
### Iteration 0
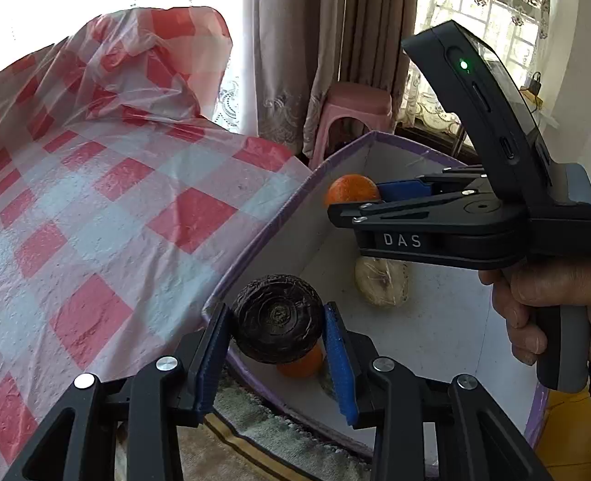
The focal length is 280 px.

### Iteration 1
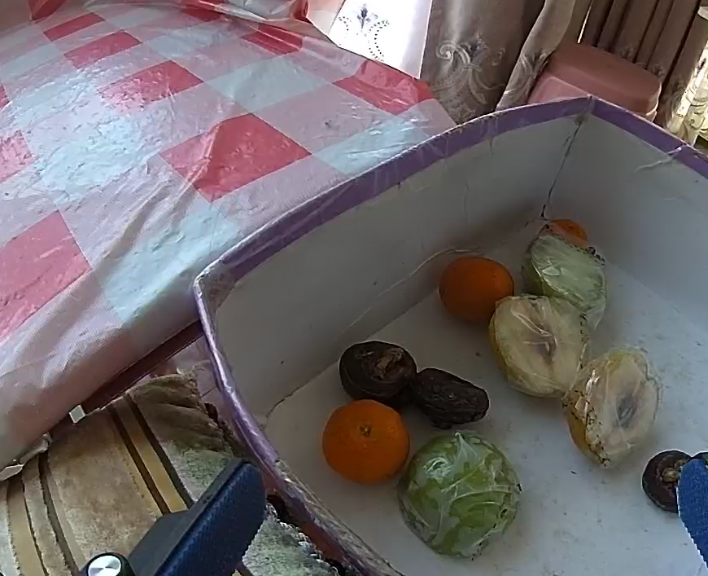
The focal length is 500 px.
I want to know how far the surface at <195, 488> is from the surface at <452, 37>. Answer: 1089 mm
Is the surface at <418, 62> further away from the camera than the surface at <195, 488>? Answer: Yes
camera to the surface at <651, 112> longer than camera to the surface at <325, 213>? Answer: Yes
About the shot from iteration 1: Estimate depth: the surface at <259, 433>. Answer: 131 mm
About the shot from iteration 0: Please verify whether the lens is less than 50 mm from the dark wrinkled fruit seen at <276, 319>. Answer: No
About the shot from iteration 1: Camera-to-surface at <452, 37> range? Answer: 1006 mm
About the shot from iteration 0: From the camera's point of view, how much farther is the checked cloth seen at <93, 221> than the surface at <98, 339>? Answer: 64 mm
